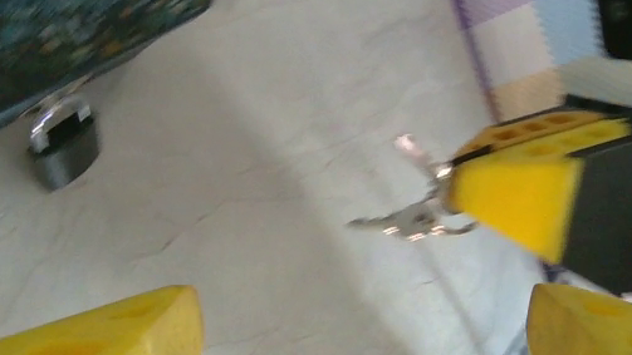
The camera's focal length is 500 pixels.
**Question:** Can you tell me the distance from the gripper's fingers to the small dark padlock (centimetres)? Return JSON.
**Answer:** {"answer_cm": 17.9}

